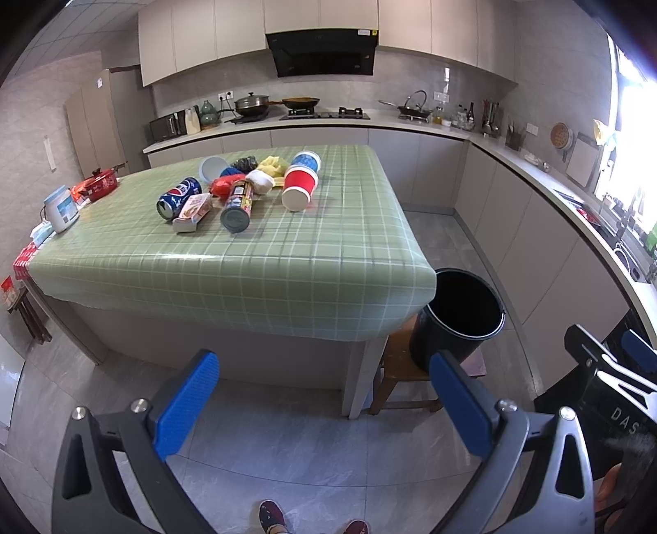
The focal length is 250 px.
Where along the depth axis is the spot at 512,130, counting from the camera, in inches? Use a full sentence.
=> The spot at 512,130 is at a depth of 53.7 inches.
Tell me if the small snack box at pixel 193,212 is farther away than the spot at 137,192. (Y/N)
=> N
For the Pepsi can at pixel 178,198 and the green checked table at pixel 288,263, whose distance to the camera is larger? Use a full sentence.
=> Given the Pepsi can at pixel 178,198 and the green checked table at pixel 288,263, the farther one from the lens is the Pepsi can.
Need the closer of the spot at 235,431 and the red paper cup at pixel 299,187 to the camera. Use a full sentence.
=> Between the spot at 235,431 and the red paper cup at pixel 299,187, the lens is nearest to the red paper cup at pixel 299,187.
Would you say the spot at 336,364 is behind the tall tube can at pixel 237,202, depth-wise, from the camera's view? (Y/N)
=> Y
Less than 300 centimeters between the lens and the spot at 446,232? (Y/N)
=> Y
